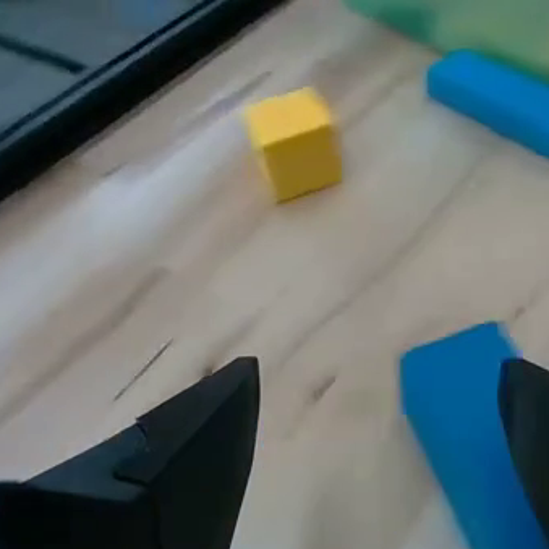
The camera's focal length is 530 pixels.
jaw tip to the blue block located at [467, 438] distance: 3.1 centimeters
